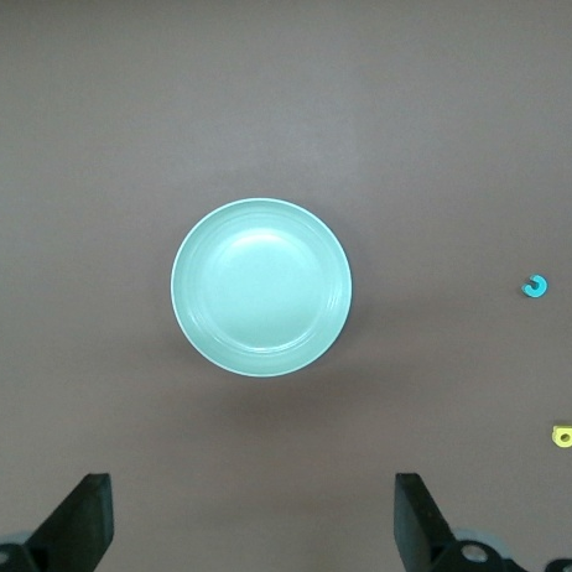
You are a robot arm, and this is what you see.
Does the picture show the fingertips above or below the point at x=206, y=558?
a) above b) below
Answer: a
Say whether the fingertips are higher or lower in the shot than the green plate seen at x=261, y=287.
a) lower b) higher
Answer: a
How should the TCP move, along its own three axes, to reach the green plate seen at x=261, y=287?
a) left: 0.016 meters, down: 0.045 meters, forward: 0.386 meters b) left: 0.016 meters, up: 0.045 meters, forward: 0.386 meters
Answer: b
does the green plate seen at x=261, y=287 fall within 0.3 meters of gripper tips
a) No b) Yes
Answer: a
